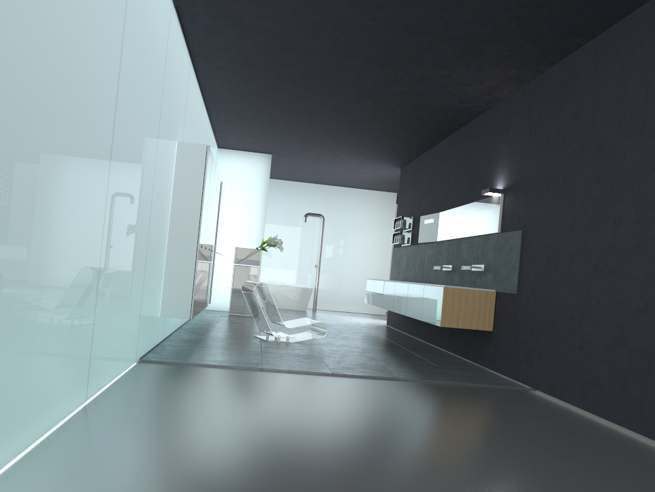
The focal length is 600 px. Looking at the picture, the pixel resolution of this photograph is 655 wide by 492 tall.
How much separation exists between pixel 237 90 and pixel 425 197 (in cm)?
454

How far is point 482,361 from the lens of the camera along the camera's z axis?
8.37 metres

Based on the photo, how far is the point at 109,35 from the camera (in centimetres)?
412

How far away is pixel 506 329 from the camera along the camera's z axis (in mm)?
7686

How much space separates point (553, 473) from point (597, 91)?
13.4 ft

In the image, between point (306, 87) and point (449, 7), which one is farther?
point (306, 87)

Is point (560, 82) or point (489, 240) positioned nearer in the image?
point (560, 82)

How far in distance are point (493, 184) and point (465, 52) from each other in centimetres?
223

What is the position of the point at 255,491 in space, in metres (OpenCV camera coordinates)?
(-0.35, 1.21, 2.94)

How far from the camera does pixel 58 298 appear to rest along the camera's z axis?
3533 millimetres

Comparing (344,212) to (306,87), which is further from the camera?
(344,212)

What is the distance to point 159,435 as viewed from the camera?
12.3 feet

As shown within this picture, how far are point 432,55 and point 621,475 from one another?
5.11m

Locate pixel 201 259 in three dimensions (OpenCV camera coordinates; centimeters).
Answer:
(-170, 19, 821)

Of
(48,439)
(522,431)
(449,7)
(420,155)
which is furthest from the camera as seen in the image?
(420,155)

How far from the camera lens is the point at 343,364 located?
739 cm

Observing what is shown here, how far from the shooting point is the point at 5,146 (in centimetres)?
264

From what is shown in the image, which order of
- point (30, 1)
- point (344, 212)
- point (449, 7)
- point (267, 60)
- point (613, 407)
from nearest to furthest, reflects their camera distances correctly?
point (30, 1)
point (613, 407)
point (449, 7)
point (267, 60)
point (344, 212)

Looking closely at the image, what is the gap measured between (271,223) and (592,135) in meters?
12.7

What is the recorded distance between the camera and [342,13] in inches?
250

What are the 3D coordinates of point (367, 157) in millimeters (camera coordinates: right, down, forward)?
(894, -1990, 13592)

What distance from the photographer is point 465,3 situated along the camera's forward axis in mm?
5844

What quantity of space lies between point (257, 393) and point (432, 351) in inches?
194
